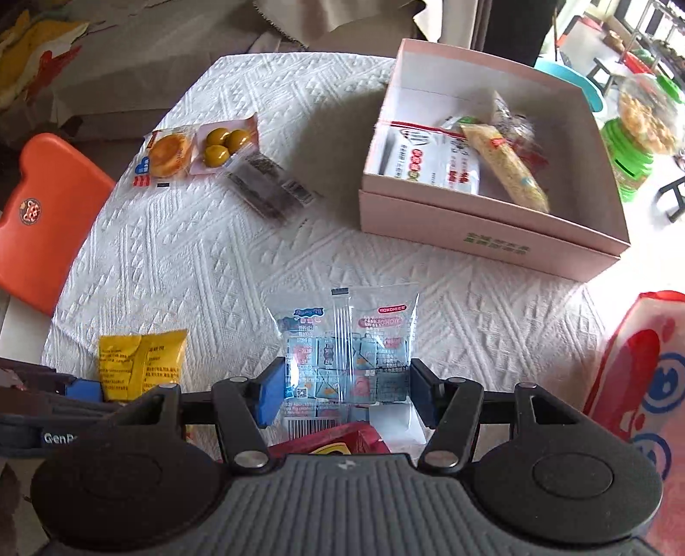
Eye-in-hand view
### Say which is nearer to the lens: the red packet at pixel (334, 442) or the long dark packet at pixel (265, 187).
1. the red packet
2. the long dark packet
1.

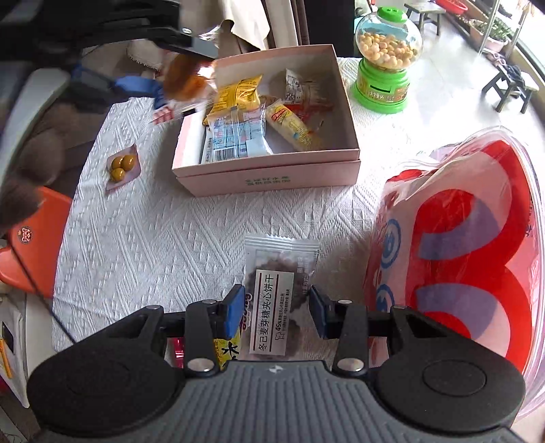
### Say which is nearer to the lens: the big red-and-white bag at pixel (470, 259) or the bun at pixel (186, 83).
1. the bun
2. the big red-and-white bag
2.

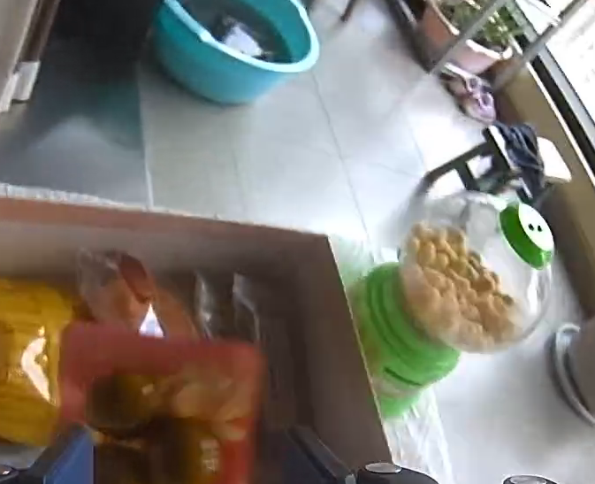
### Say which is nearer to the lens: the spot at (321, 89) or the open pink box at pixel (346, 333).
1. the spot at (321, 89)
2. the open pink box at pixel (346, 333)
2.

